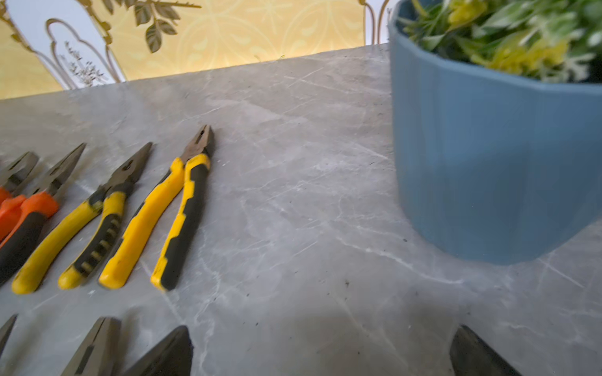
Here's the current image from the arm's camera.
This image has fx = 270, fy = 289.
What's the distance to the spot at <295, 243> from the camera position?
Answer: 0.203 m.
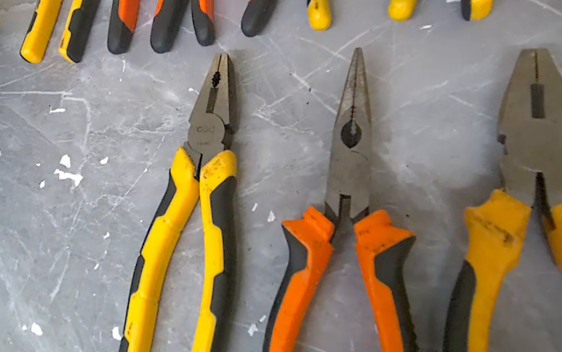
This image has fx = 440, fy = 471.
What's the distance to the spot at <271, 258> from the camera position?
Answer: 0.220 m.
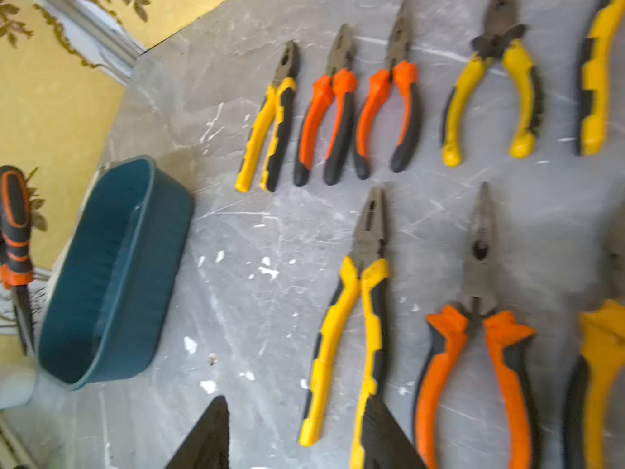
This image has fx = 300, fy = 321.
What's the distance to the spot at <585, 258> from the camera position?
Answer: 0.177 m.
